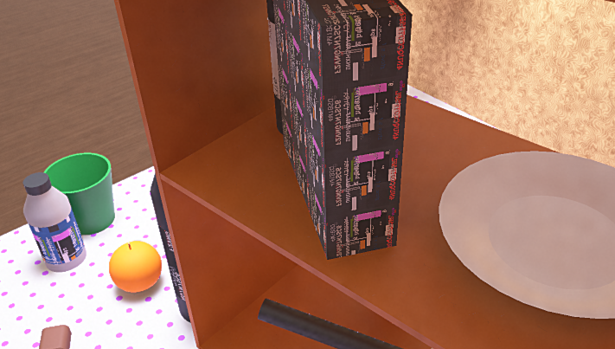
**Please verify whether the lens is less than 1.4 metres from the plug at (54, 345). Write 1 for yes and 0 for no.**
1

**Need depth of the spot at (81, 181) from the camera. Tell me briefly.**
Roughly 0.914 metres from the viewpoint.

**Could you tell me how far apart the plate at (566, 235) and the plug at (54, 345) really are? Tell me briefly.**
~0.561 metres

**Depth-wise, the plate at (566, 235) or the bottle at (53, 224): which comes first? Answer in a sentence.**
It looks like the plate is nearer.

